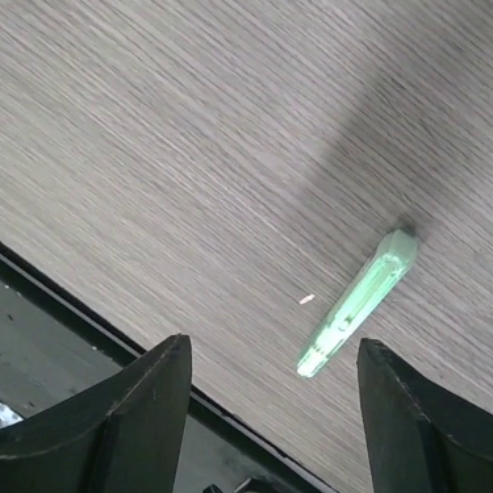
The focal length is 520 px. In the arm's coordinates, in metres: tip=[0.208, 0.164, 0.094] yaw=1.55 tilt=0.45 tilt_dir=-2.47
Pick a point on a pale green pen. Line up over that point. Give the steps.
Pale green pen: at (383, 270)
Going straight down, the gripper lands at: (334, 230)
Gap right in the image ≈ 0.024 m
Gap up in the image ≈ -0.002 m
Image right, in the arm's axes = (cos(yaw), sin(yaw)) = (cos(1.55), sin(1.55)) = (0.021, 1.000)
Image up, in the arm's axes = (-sin(yaw), cos(yaw)) = (-1.000, 0.021)
Move = gap right × image right + gap up × image up = 0.024 × (0.021, 1.000) + (-0.002) × (-1.000, 0.021) = (0.003, 0.024) m
New position = tip + move = (0.208, 0.164) + (0.003, 0.024) = (0.211, 0.188) m
Length of the move = √(0.003² + 0.024²) = 0.024 m
Lined up already (within 0.02 m)? 0.024 ≥ 0.02, so no
